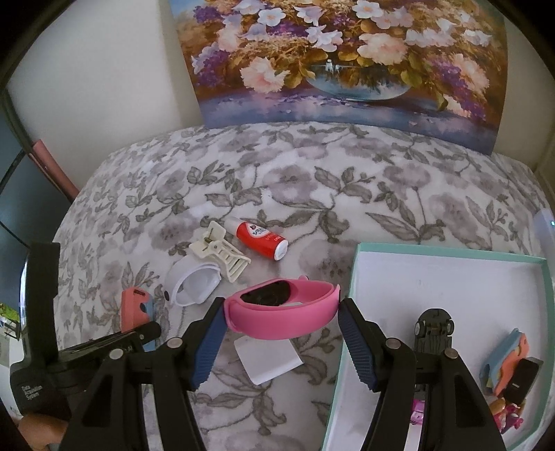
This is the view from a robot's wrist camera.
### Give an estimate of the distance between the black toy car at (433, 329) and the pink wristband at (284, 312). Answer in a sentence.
The distance of the black toy car at (433, 329) from the pink wristband at (284, 312) is about 129 mm.

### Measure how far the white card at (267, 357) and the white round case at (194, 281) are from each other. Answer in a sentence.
The real-world distance between the white card at (267, 357) and the white round case at (194, 281) is approximately 111 mm.

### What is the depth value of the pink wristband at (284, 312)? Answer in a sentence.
Relative to the camera, the pink wristband at (284, 312) sits at a depth of 95 mm.

